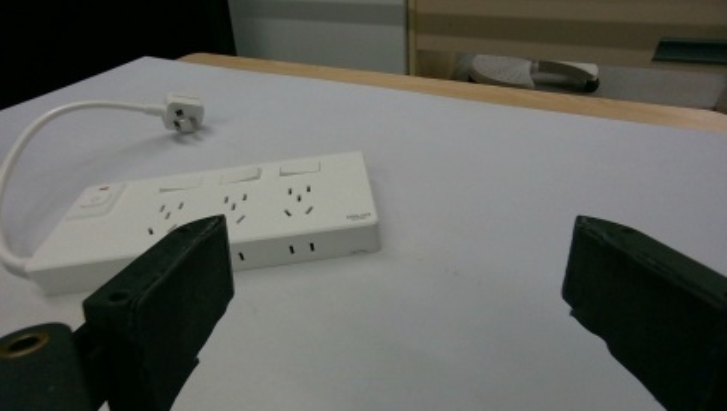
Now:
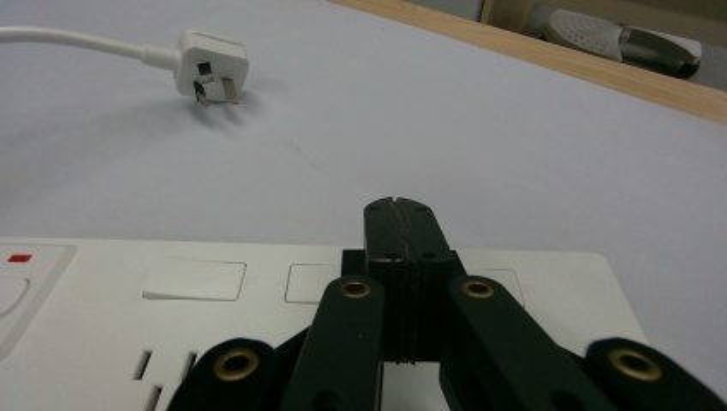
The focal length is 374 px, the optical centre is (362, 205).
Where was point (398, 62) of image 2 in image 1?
[296, 98]
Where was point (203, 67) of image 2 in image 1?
[178, 113]
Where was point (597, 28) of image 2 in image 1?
[511, 64]
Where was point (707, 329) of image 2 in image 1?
[420, 180]
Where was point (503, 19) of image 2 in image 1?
[429, 69]
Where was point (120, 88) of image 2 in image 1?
[130, 135]
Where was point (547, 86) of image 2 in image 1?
[381, 97]
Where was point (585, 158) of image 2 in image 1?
[390, 127]
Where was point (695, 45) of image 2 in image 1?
[591, 66]
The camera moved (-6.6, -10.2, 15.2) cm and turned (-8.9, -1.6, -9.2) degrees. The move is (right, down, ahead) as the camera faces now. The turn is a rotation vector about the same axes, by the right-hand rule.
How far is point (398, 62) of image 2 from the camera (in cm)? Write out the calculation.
In image 1: (296, 98)
Lens distortion: small
Without the rotation = (296, 98) rotated by (8.9, 1.6, 9.2) degrees = (327, 23)
Disparity in x = 327 − 398 = -71 px
Pixels from centre = 327 − 362 = -35 px
Depth = (focal length × move right − pixels from centre × move ahead) / disparity = (374 × (-6.6) − (-35) × 15.2) / (-71) = (-2468.4 − (-532)) / (-71) = -1936.4 / (-71) = 27.3 cm
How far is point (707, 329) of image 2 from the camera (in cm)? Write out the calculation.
In image 1: (420, 180)
Lens distortion: small
Without the rotation = (420, 180) rotated by (8.9, 1.6, 9.2) degrees = (440, 131)
Disparity in x = 440 − 707 = -267 px
Pixels from centre = 440 − 362 = 78 px
Depth = (focal length × move right − pixels from centre × move ahead) / disparity = (374 × (-6.6) − 78 × 15.2) / (-267) = (-2468.4 − 1185.6) / (-267) = -3654 / (-267) = 13.7 cm
